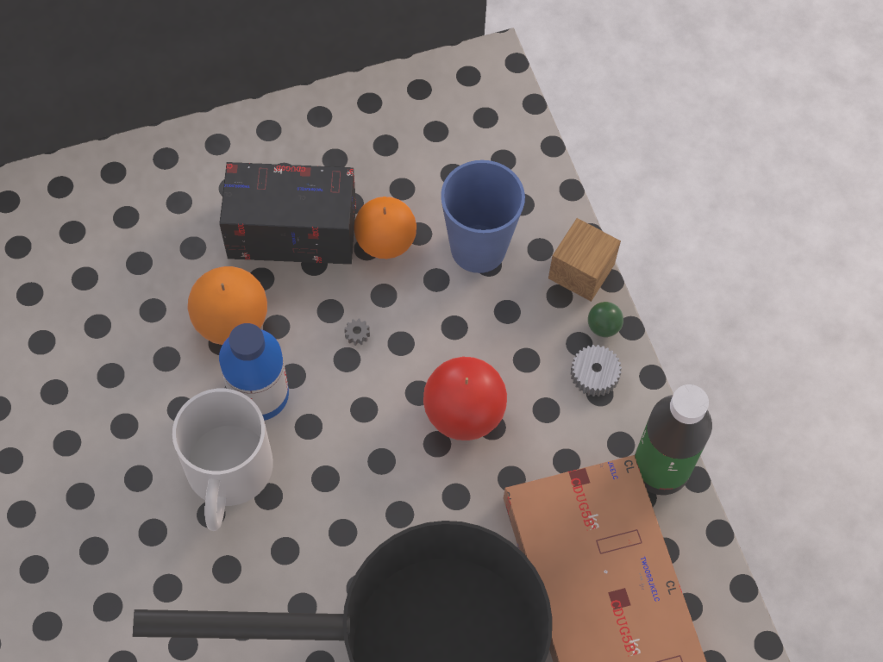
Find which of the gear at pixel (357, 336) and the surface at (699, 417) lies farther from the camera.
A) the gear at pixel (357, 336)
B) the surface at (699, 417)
A
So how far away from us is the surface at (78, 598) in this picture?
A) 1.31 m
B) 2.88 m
A
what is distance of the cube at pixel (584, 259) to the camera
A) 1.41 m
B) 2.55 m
A
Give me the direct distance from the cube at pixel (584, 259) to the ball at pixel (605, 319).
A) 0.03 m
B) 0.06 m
B
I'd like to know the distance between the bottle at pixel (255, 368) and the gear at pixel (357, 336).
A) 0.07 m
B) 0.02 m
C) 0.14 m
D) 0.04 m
C
